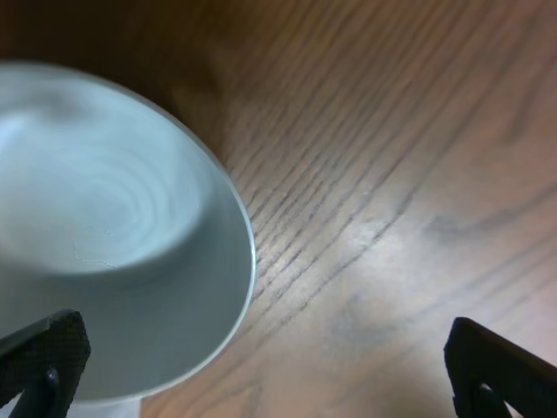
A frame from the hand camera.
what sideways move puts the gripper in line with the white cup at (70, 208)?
3.1 in left

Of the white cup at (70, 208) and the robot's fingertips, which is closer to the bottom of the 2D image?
The robot's fingertips

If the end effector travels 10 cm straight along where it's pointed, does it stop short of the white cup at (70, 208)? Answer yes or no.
No

